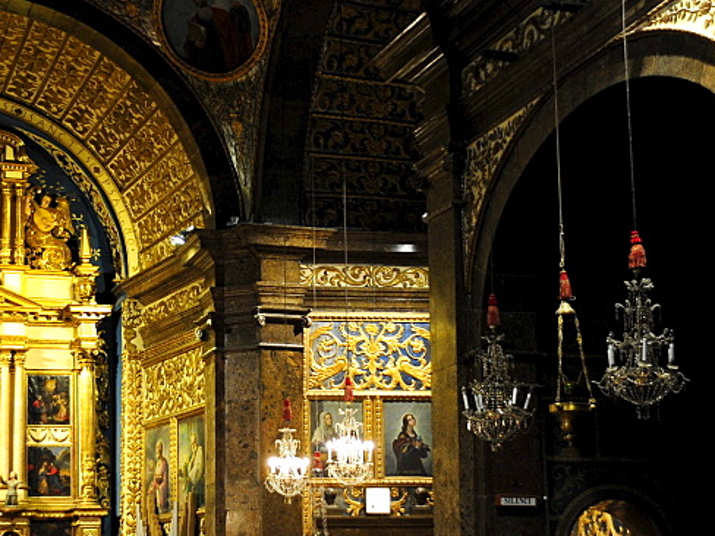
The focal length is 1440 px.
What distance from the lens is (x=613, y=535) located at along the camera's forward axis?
17801 mm

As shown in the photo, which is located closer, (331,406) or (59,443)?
(331,406)

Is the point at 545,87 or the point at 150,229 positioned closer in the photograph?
the point at 545,87

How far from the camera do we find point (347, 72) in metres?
19.4

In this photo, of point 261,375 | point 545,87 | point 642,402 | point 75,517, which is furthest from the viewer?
point 75,517

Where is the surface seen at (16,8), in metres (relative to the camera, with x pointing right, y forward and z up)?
(-4.70, 19.80, 3.59)

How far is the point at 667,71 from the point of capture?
32.7ft

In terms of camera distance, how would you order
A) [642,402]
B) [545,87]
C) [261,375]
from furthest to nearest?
[261,375] > [545,87] > [642,402]

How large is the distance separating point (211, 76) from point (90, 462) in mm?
6743

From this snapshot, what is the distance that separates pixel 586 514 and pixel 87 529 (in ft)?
27.3

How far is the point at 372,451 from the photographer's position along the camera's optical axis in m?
18.7

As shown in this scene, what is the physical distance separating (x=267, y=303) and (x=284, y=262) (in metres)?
0.63

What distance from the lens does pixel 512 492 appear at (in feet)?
40.4

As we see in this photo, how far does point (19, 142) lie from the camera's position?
76.5 ft

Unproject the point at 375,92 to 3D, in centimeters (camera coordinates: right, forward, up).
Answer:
(24, 1962, 235)

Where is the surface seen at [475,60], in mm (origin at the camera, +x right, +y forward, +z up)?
(1032, 12992, 1826)

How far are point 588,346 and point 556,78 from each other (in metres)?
2.71

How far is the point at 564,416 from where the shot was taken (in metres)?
11.7

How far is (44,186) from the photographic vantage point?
2343 cm

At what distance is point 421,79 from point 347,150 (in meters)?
5.83

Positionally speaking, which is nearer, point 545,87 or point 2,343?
point 545,87

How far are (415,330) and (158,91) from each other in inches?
189

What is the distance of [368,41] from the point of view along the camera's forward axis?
63.3 ft
